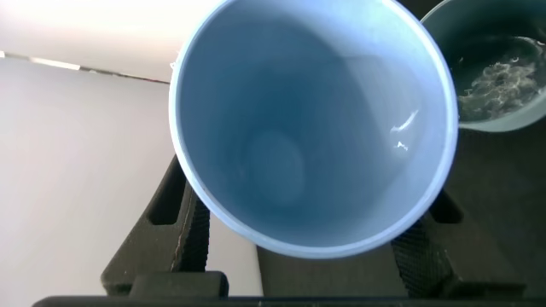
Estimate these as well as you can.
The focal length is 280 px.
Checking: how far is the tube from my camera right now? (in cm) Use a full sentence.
I can't answer that: there isn't a tube in the photo.
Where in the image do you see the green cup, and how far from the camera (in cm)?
<499, 72>, 20.2 cm
